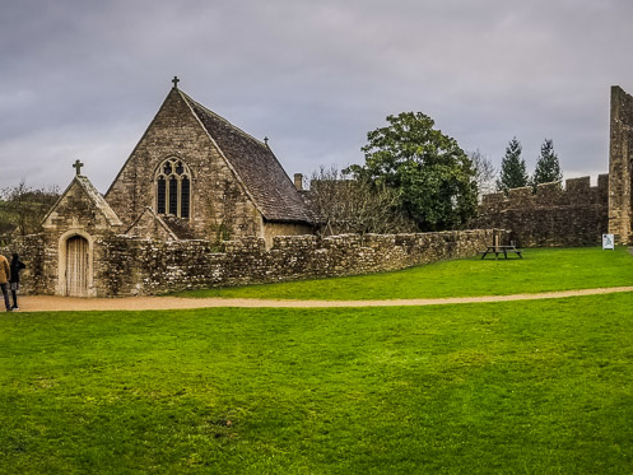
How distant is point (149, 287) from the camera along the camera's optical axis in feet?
73.2

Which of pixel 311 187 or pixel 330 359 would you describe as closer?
pixel 330 359

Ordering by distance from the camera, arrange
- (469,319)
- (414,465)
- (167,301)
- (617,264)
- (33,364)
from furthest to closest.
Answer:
(617,264) > (167,301) > (469,319) > (33,364) > (414,465)

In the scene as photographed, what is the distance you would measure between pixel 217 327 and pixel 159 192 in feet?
66.9

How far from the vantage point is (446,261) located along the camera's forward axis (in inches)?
1287

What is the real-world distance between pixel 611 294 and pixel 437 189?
28499 mm

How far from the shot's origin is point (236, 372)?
11596mm

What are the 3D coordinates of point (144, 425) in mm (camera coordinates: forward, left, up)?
(9352, 2356, -2579)

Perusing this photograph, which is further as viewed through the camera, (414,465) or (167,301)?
(167,301)

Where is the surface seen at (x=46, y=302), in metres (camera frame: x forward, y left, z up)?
(20.63, 8.24, -1.98)

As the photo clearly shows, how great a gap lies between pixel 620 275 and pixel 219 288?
13180 millimetres

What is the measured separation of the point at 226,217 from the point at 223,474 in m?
25.7

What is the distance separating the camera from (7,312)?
59.5ft

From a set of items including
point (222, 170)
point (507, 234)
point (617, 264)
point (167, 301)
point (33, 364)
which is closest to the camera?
point (33, 364)

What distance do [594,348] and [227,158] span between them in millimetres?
24294

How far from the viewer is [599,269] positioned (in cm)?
2601

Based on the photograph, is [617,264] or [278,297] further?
[617,264]

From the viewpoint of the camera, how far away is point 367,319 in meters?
16.0

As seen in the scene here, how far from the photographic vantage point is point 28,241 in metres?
23.0

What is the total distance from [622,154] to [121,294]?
115 ft

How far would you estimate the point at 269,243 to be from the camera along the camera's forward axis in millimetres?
25199

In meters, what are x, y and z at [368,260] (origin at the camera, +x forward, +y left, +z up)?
(27.59, -2.05, -0.91)

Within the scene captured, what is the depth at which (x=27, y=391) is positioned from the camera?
1051 cm
